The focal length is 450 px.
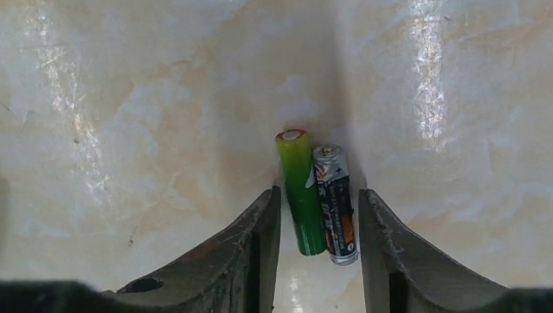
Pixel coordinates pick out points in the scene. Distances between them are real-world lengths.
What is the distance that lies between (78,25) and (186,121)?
4.0 cm

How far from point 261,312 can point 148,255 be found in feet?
0.204

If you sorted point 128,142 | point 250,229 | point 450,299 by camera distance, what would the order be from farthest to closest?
point 128,142, point 250,229, point 450,299

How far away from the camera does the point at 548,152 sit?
14.0 cm

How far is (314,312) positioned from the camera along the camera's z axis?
0.174 metres

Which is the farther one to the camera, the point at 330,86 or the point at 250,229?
the point at 330,86

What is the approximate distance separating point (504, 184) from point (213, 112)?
10.1cm

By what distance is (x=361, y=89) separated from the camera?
0.135 metres

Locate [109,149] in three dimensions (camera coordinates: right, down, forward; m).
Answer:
(-0.053, -0.002, 0.149)

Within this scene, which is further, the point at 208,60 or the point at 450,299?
the point at 208,60

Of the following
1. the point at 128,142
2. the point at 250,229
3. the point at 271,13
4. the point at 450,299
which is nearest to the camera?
the point at 450,299

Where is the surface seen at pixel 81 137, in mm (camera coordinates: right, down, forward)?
(-61, -6, 148)

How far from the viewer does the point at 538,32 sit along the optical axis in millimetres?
124

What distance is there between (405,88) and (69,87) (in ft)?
0.337

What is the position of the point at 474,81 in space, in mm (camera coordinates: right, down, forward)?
(62, -23, 131)

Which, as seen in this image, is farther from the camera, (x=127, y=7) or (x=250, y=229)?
(x=127, y=7)

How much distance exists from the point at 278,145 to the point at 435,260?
0.068 m

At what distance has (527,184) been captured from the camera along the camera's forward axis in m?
0.145

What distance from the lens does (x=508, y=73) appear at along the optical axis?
0.130m

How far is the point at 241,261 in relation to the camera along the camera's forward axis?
9.4 centimetres

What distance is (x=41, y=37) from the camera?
0.135 meters

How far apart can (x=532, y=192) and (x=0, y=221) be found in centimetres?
18.4

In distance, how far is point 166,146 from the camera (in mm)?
148
